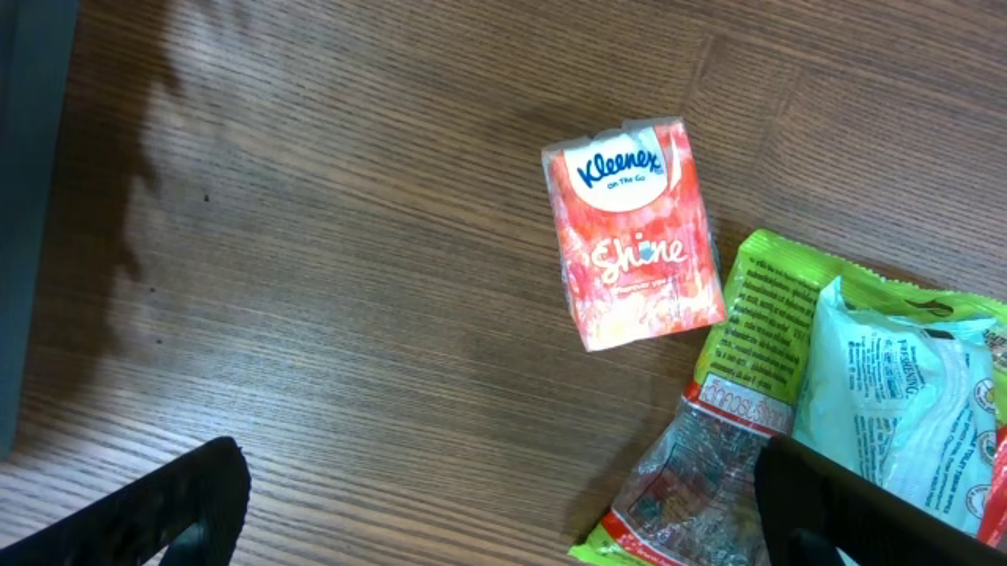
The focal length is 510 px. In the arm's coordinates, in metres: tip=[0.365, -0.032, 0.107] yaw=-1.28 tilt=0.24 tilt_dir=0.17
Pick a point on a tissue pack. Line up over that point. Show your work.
Tissue pack: at (633, 233)
Where the gripper would land: (494, 301)
Error right in the picture ≈ 0.047 m
Error up in the picture ≈ 0.033 m
Picture right, in the arm's axes = (cos(yaw), sin(yaw)) = (cos(-1.28), sin(-1.28)) = (0.287, -0.958)
Picture up, in the arm's axes = (-sin(yaw), cos(yaw)) = (0.958, 0.287)
Move = error right × picture right + error up × picture up = 0.047 × (0.287, -0.958) + 0.033 × (0.958, 0.287) = (0.045, -0.036) m
Goal = tip + move = (0.365, -0.032) + (0.045, -0.036) = (0.410, -0.068) m
Distance to move = √(0.045² + (-0.036)²) = 0.058 m
Lined up already (within 0.02 m)? 0.058 ≥ 0.02, so no
